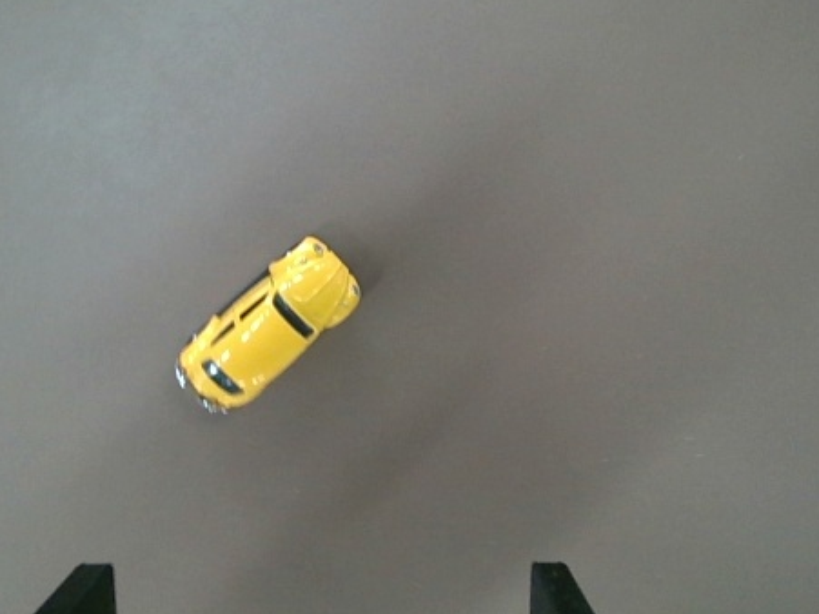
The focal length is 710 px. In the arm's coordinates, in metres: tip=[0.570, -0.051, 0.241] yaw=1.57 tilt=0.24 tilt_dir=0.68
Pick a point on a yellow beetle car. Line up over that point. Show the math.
Yellow beetle car: at (309, 291)
Where the gripper would land: (284, 318)
Gap right in the image ~ 0.014 m
Gap up in the image ~ 0.011 m
Image right, in the arm's axes = (cos(yaw), sin(yaw)) = (cos(1.57), sin(1.57)) = (0.001, 1.000)
Image up, in the arm's axes = (-sin(yaw), cos(yaw)) = (-1.000, 0.001)
Move = gap right * image right + gap up * image up = 0.014 * (0.001, 1.000) + 0.011 * (-1.000, 0.001) = (-0.011, 0.014) m
New position = tip + move = (0.570, -0.051) + (-0.011, 0.014) = (0.559, -0.037) m
Length of the move = sqrt((-0.011)**2 + 0.014**2) = 0.018 m
Lined up already (within 0.02 m)? 0.018 < 0.02, so yes
